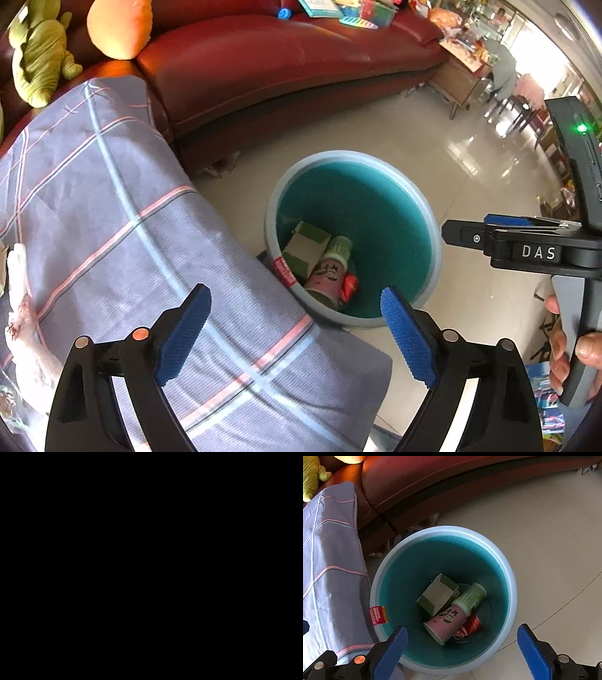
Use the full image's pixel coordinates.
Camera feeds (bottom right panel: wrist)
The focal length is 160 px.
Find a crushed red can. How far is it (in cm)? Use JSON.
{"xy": [469, 625], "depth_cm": 38.8}
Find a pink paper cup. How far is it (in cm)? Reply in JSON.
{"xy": [445, 622], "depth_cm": 34.0}
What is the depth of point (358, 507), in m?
0.389
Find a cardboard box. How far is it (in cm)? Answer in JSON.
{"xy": [438, 594], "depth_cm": 37.7}
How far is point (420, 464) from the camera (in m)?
0.397
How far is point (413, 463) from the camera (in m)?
0.392
